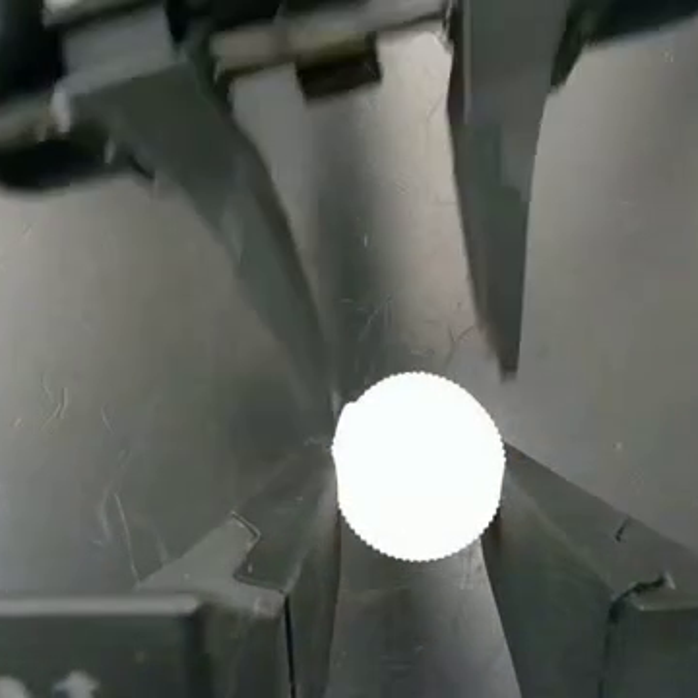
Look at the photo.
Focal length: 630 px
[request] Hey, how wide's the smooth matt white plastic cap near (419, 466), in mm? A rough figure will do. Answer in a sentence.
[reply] My estimate is 25 millimeters.
